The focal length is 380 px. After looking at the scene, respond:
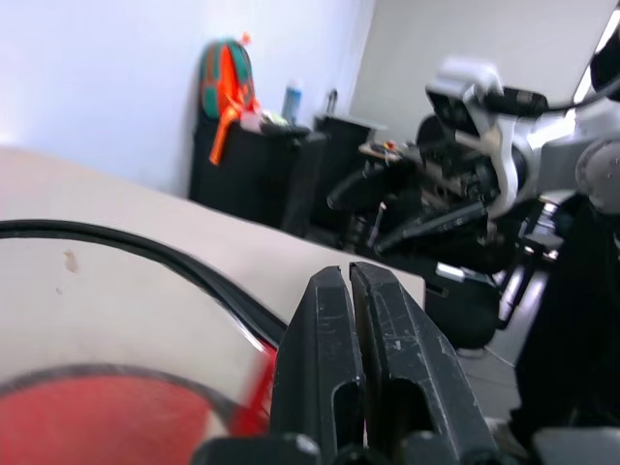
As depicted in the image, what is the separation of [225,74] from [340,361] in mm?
1277

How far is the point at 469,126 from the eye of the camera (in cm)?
24.3

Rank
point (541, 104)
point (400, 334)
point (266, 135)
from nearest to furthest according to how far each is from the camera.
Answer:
1. point (400, 334)
2. point (541, 104)
3. point (266, 135)

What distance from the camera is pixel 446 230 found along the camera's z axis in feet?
0.76

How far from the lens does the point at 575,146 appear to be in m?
0.28

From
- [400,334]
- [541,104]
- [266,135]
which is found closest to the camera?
[400,334]

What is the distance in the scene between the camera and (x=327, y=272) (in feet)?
0.30

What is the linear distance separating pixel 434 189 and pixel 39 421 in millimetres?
286

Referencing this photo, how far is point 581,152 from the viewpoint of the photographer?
28.0 centimetres

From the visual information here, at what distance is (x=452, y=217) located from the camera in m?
0.23

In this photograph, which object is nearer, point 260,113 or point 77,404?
point 77,404

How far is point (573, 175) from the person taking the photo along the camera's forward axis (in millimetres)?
291

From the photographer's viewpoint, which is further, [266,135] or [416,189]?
[266,135]

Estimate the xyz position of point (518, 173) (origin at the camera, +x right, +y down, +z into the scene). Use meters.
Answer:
(0.155, -0.046, 0.282)

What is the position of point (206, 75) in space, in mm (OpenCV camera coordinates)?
(-325, -504, 1197)

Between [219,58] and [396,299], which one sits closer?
[396,299]

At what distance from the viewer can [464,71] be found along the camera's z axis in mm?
234

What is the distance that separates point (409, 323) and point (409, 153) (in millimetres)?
250

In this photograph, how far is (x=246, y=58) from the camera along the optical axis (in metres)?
1.26

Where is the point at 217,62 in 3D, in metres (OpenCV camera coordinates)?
(-0.287, -0.535, 1.176)

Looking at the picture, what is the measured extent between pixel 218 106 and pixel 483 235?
3.643ft

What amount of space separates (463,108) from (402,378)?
0.22 metres

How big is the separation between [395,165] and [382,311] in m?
0.25
